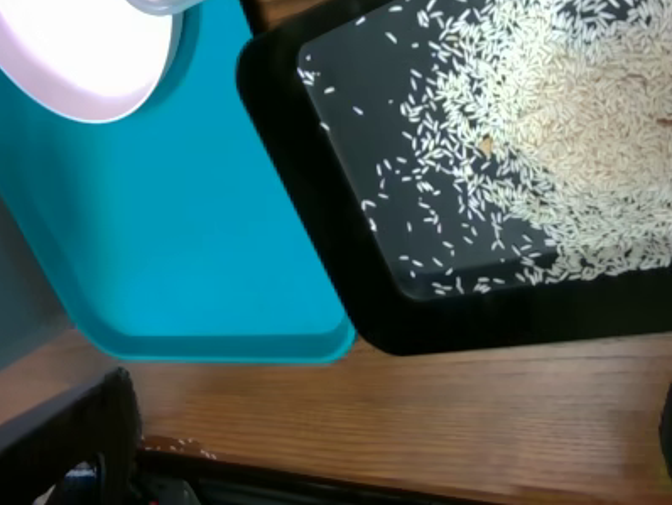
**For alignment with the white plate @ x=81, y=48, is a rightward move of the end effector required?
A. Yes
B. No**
B. No

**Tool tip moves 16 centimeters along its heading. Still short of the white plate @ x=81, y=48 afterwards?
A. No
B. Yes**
B. Yes

